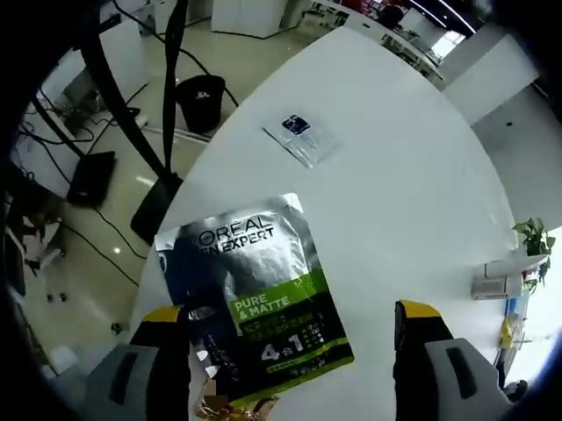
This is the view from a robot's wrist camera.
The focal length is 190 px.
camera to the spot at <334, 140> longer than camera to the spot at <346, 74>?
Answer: nope
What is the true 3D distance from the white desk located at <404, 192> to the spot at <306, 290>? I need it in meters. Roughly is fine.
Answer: 0.16 meters
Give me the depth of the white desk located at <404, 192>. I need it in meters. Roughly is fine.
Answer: 0.19 meters
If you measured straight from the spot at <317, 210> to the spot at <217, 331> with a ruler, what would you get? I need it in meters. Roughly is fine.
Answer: 0.12 meters
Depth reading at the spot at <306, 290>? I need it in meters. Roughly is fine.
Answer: 0.13 meters
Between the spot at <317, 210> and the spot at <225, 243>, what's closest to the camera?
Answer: the spot at <225, 243>
